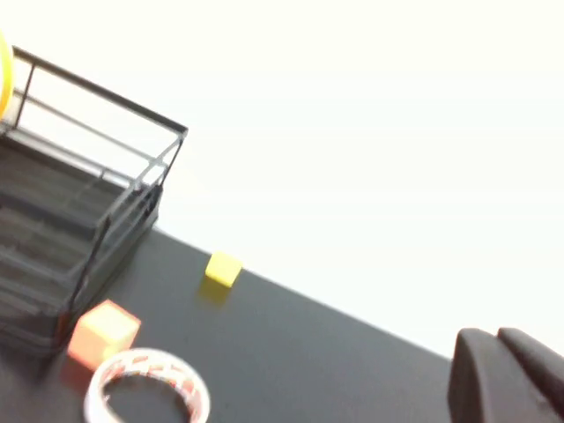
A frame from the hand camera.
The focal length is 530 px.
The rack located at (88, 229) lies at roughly 38.1 cm from the camera.
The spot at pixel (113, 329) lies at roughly 44.4 cm from the camera.
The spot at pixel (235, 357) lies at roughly 53.8 cm from the camera.
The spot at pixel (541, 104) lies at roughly 60.6 cm from the camera.
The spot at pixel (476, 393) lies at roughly 9.9 cm from the camera.
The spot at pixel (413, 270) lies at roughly 69.9 cm from the camera.
